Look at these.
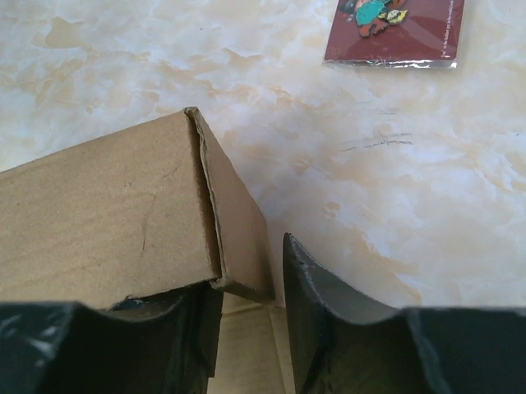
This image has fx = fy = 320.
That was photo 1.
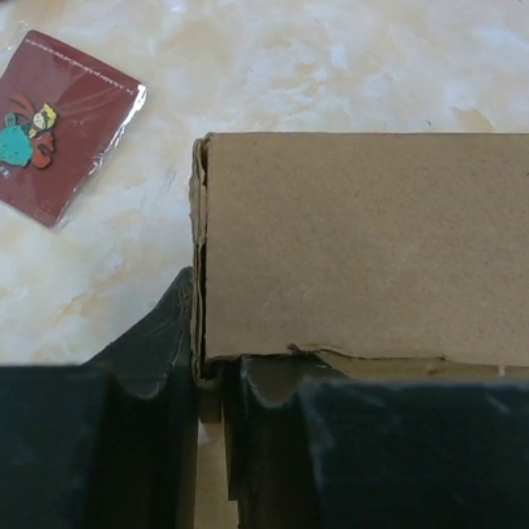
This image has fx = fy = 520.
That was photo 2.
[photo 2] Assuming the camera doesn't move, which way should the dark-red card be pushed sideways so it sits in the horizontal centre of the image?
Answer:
right
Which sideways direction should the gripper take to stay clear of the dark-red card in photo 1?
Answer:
left
